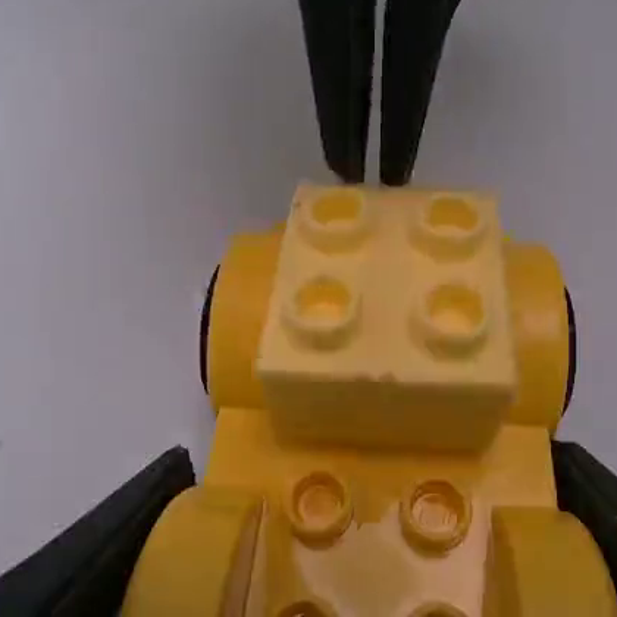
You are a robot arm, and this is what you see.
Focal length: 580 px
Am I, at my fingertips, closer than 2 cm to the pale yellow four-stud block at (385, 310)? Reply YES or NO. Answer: NO.
